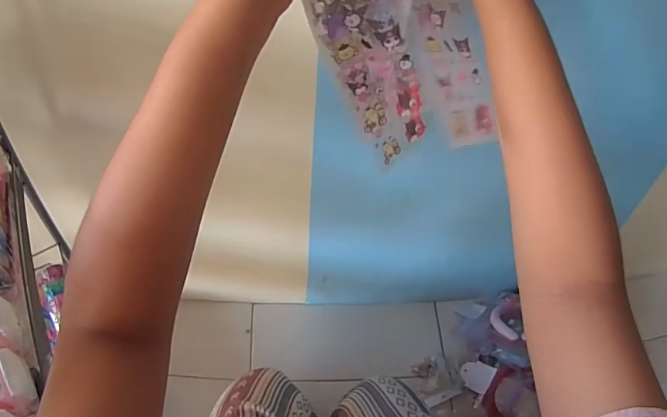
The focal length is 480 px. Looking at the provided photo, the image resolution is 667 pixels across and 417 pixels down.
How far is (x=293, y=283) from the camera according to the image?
36.31 inches

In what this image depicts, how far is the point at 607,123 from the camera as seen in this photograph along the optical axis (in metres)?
0.628

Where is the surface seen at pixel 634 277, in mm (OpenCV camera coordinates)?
(859, 223, 1169)

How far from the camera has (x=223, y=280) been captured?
94.2 cm

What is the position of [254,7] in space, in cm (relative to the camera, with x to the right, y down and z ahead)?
(-4.4, -10.7, 23.9)

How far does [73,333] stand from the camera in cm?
26.3

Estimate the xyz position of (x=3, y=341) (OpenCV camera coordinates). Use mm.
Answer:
(-304, 131, 352)

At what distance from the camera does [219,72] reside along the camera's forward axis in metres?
0.247

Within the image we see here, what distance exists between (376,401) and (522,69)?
0.606m

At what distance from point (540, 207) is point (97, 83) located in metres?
0.520

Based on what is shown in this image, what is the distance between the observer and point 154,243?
262mm

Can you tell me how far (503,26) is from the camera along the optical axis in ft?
0.927

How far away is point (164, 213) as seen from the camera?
0.259m

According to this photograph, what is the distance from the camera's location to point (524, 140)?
0.301 meters
